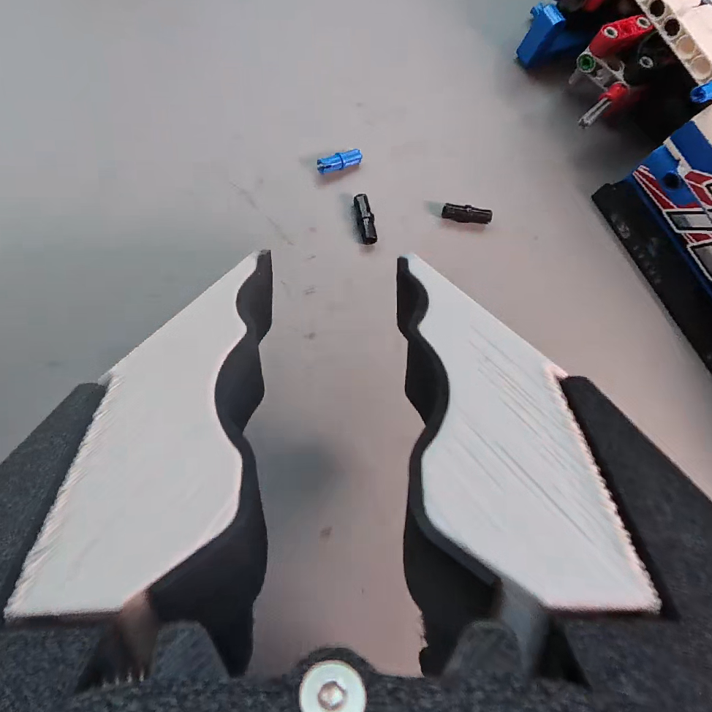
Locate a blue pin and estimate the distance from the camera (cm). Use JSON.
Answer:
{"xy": [338, 161], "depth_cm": 18.7}

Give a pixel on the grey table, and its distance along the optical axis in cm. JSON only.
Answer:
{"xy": [17, 109], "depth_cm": 17.4}

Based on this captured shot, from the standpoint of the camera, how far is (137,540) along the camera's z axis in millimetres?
70

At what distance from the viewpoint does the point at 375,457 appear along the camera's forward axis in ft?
0.550

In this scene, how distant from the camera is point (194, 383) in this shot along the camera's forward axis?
3.65 inches

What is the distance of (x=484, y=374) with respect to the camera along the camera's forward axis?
3.82 inches

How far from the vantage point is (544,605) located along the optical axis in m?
0.065

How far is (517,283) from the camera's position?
19.4 cm

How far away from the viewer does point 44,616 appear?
63 mm
